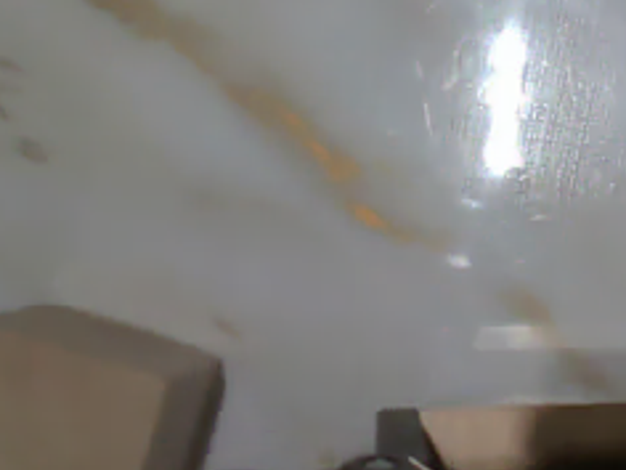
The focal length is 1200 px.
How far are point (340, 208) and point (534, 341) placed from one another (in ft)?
0.194

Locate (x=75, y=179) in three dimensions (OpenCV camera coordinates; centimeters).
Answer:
(-6.3, -1.5, 32.2)

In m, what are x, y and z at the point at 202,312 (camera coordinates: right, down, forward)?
(-0.029, 0.020, 0.316)

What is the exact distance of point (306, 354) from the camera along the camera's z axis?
31.0 cm

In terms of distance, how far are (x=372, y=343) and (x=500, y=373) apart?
0.108 ft

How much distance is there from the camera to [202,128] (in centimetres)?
31.6

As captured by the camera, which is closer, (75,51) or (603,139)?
(603,139)

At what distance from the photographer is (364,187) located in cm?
30.8

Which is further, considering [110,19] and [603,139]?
[110,19]

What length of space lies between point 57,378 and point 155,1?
0.350 ft

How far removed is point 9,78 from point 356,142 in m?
0.097

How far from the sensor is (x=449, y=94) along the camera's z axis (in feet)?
0.997

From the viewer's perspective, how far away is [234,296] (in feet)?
1.030

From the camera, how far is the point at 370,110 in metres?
0.308

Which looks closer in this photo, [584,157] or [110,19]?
[584,157]

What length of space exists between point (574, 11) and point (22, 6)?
147mm

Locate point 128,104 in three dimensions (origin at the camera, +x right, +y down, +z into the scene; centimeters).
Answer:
(-4.9, -3.5, 31.9)

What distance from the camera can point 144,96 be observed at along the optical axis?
0.319 m

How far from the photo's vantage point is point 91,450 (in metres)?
0.268

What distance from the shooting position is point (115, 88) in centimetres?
32.0

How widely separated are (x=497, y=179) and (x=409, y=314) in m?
0.041
